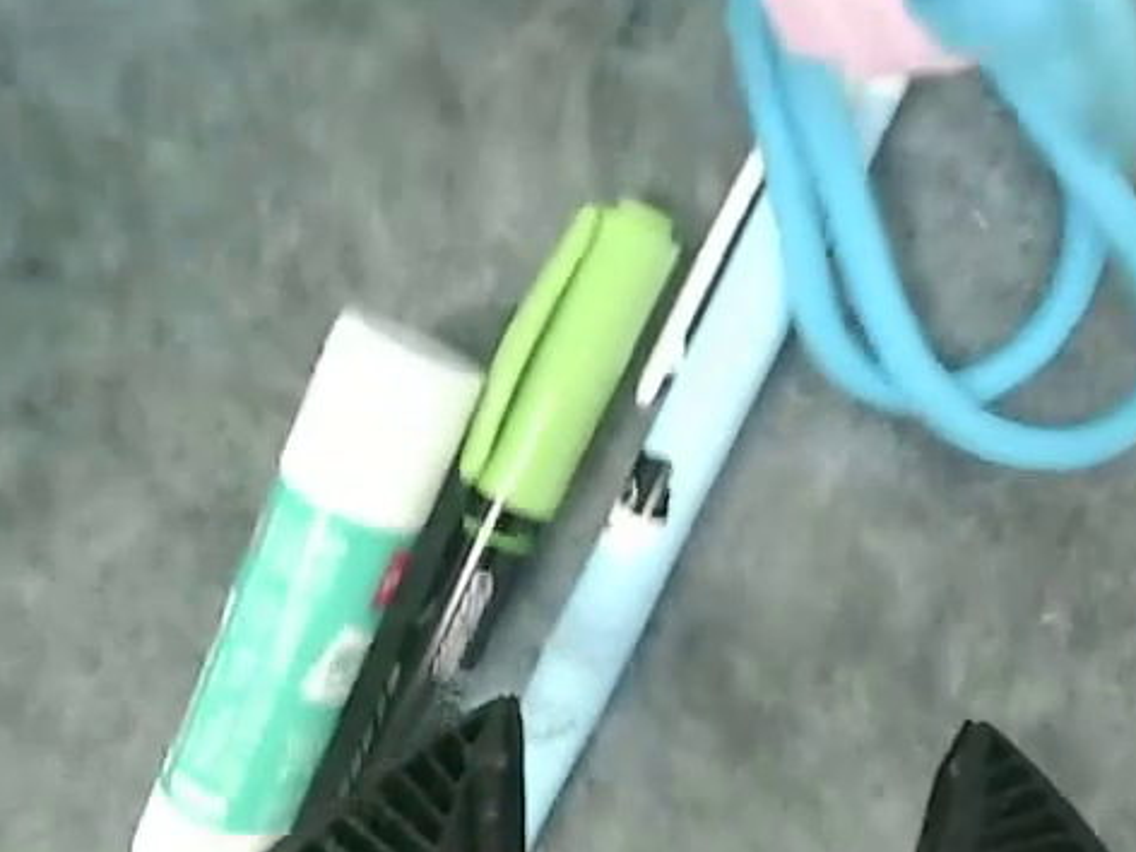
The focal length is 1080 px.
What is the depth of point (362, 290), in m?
0.149
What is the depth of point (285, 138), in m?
0.143
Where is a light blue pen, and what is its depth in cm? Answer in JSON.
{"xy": [622, 569], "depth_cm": 15.3}
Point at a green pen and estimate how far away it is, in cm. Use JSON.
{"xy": [547, 386], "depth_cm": 14.3}
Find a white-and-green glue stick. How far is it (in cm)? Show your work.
Pixel: (297, 639)
Endpoints: (230, 591), (369, 645)
Apparent size = √((369 − 230)² + (645 − 591)²) = 149 px
Physical size ≈ 1.9 cm
Depth = focal length × physical size / apparent size = 1080 × 1.9 / 149 = 13.8 cm
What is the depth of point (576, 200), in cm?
14.5
